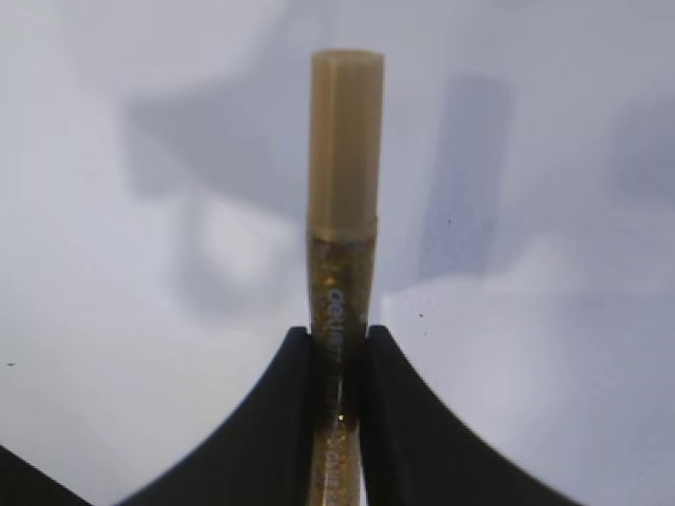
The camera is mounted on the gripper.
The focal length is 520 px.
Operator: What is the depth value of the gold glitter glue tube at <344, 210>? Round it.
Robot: 9 centimeters
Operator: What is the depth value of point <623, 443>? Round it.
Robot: 16 centimeters
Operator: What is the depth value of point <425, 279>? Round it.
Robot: 14 centimeters
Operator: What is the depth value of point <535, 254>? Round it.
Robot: 14 centimeters
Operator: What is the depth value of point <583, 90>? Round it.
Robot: 12 centimeters
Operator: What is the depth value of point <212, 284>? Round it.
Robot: 15 centimeters
